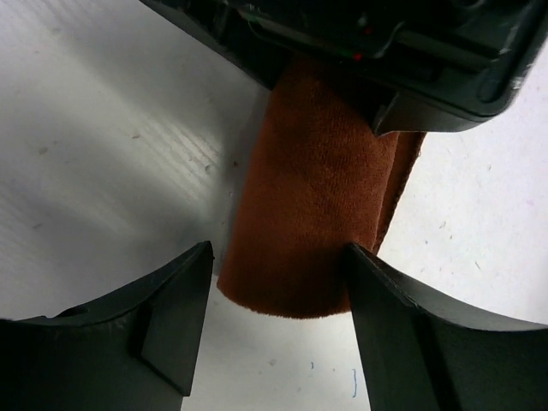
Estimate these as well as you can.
- farther from lens, the point at (409, 261) or the point at (8, 278): The point at (409, 261)
- farther from lens, the point at (238, 64) or the point at (146, 299): The point at (238, 64)
- farther from lens, the point at (351, 292) or the point at (241, 51): The point at (351, 292)
- measured depth of the point at (57, 67): 5 inches
- distance between the point at (8, 278) and the point at (57, 67): 4 inches
- line length the point at (351, 292) to the point at (146, 299): 3 inches
- dist the point at (238, 64) to the point at (409, 261): 7 inches
